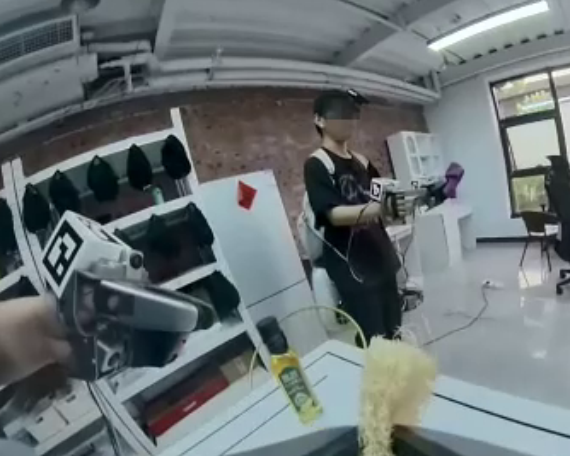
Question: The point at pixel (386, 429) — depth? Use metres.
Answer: 0.07 metres.

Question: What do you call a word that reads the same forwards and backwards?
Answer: A word that reads the same in both directions is called a palindrome.

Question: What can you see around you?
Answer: I can see a person in dark clothes and a cap, shelves with black items, a white cabinet, a table with a bottle of yellow liquid, chairs and a window.

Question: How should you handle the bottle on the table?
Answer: Grip it firmly and keep it upright.

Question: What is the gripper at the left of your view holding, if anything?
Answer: Nothing that I can clearly see.

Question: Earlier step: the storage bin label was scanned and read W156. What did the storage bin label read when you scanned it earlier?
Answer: W156

